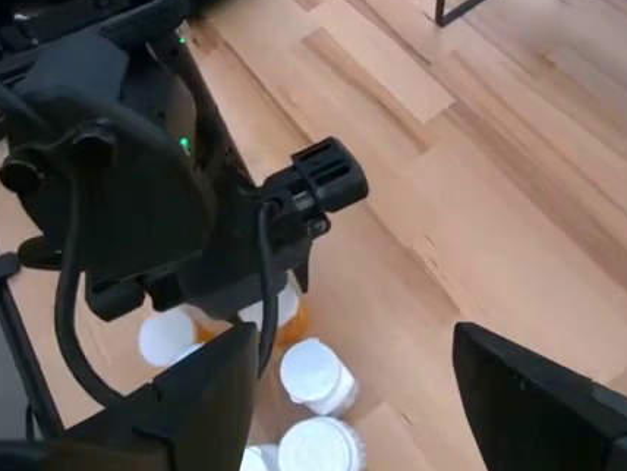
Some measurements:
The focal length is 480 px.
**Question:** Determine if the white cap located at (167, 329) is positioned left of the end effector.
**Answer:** yes

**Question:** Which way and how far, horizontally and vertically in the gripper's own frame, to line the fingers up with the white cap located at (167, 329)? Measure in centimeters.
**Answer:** left 12.3 cm, down 12.0 cm

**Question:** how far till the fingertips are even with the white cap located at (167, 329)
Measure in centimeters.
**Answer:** about 22.2 cm

